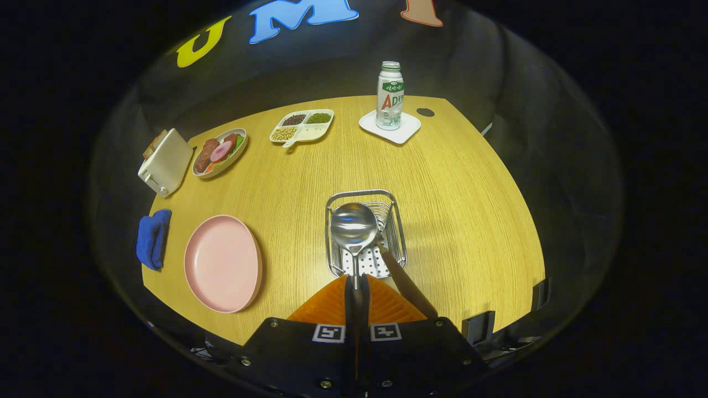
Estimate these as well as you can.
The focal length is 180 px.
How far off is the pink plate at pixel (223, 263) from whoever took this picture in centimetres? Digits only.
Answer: 23.3
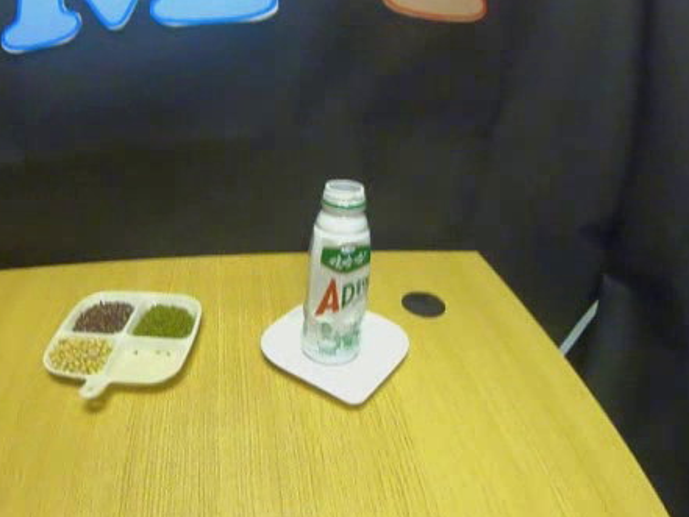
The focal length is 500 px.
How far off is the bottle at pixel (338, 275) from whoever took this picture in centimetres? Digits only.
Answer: 44.6
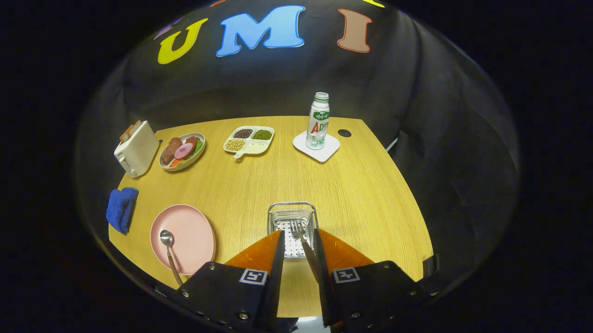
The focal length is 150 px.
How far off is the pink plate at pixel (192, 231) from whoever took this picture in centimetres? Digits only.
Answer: 24.1
